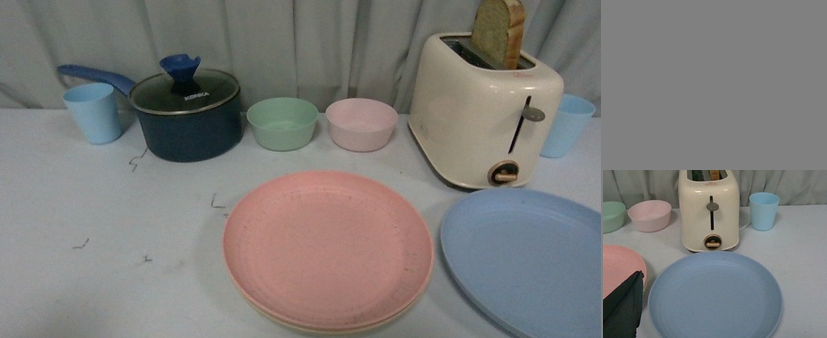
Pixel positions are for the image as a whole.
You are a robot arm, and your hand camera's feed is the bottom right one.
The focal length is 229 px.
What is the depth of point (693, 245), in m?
0.507
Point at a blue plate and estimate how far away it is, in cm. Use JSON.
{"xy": [715, 301], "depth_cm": 40.3}
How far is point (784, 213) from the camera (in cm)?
67.5
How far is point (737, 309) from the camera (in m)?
0.387
